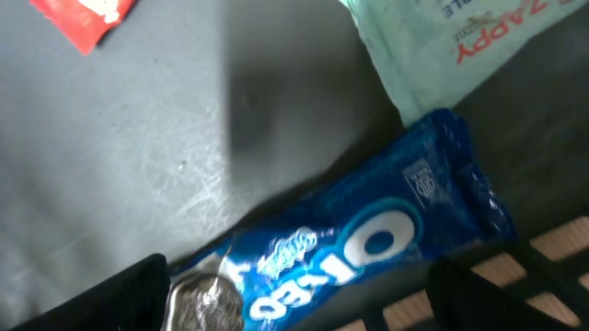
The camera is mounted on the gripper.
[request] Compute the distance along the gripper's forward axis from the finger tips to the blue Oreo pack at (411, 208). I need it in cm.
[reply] Approximately 2.0 cm.
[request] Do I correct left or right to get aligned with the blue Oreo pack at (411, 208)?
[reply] Right.
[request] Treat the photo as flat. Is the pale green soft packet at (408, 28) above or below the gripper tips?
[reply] Above.
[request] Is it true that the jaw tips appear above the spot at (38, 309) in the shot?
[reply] Yep.
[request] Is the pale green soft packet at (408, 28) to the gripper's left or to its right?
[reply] Right.
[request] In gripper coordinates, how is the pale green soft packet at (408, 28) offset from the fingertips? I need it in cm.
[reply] 4.1 cm to the right, 6.9 cm up, 4.8 cm forward.
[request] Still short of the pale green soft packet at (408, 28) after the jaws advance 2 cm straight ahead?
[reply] Yep.
